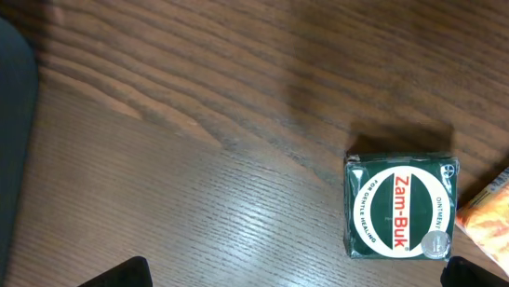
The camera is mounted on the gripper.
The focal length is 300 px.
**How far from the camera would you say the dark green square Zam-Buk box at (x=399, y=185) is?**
I'd say 17 centimeters.

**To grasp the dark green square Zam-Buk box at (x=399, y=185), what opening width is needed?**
Probably around 6 centimeters.

